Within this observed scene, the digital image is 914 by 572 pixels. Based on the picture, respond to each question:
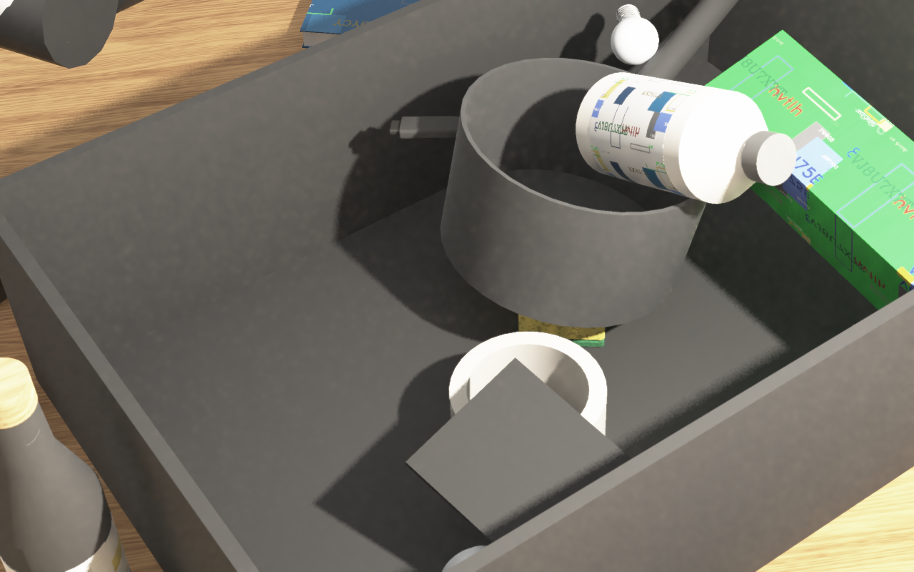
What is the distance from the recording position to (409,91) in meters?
1.05

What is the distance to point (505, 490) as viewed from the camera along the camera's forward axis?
2.801ft

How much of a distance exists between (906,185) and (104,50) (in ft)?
2.32

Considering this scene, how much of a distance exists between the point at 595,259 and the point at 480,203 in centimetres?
8.0

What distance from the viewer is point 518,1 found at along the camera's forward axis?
1066 millimetres

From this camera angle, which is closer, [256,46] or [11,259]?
[11,259]

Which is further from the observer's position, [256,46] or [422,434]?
[256,46]

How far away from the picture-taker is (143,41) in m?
1.29

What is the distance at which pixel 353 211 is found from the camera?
1092 mm

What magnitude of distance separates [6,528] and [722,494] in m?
0.37

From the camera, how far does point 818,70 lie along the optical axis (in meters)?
0.95

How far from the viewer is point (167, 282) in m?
1.02

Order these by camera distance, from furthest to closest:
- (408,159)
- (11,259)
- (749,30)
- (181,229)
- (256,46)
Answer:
(256,46)
(749,30)
(408,159)
(181,229)
(11,259)

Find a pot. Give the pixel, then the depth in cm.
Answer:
[545, 234], 91.6 cm

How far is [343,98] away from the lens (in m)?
1.02

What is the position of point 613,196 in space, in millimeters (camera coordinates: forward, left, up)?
(1070, -111, 64)

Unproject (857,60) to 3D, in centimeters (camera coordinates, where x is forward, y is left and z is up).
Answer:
(108.1, -28.9, 16.2)

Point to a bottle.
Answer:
[680,137]

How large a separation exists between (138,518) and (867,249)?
46.3cm
